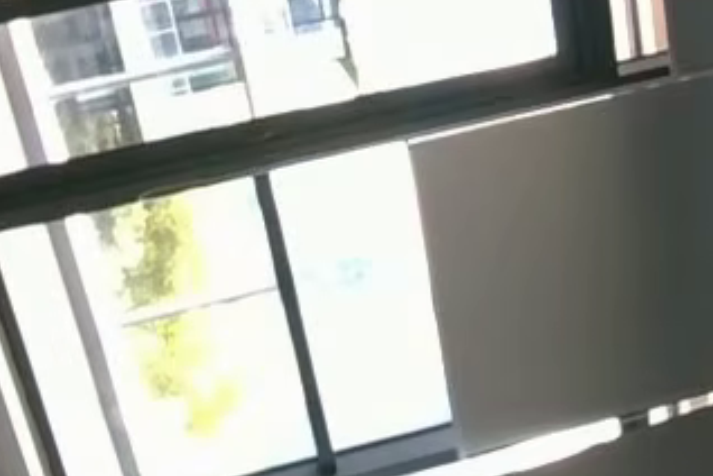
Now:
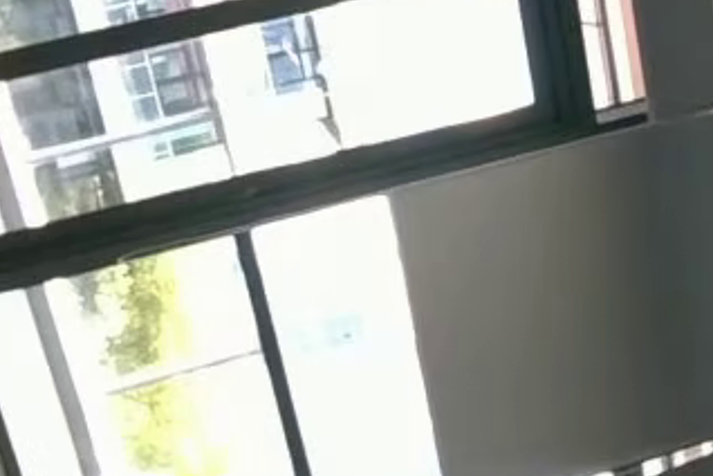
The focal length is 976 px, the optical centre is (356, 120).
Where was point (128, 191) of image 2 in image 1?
[146, 128]
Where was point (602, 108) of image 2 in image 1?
[623, 60]
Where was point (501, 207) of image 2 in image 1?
[518, 156]
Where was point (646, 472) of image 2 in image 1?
[652, 419]
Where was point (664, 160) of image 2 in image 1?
[684, 115]
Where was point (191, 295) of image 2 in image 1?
[206, 229]
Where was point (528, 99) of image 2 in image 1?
[550, 49]
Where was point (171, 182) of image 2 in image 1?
[190, 123]
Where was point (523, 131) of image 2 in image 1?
[544, 81]
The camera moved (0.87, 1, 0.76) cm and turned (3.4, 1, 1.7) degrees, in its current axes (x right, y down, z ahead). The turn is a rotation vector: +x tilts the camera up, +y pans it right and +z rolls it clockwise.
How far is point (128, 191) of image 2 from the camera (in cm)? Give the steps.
Match in image 1: (146, 128)
Lens distortion: small
Without the rotation = (146, 128) rotated by (-3.4, -1, -1.7) degrees = (129, 193)
Shift in y = 193 - 191 = 2 px, too small to triangulate
Depth ~ 267.2 cm
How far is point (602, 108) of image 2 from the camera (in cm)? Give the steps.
Match in image 1: (623, 60)
Lens distortion: small
Without the rotation = (623, 60) rotated by (-3.4, -1, -1.7) degrees = (603, 111)
Shift in y = 111 - 108 = 3 px, too small to triangulate
Depth ~ 287.1 cm
